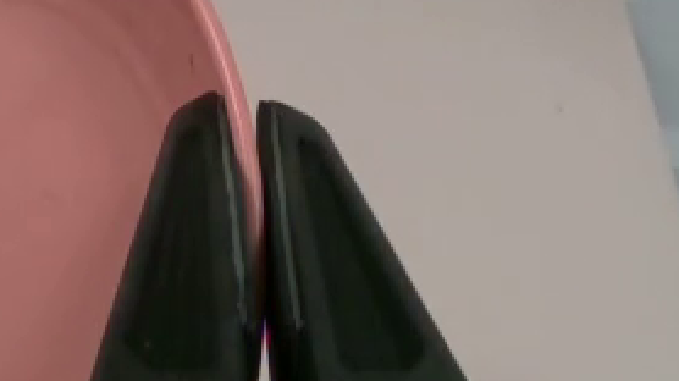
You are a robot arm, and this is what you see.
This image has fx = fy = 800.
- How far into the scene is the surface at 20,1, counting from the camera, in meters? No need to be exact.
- around 0.15 meters
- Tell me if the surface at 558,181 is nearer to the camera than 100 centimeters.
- yes
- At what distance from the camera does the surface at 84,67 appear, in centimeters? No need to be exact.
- around 15 centimeters
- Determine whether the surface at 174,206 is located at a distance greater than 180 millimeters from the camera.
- no
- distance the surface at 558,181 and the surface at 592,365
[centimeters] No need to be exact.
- around 14 centimeters
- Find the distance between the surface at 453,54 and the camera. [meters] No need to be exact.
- around 0.63 meters
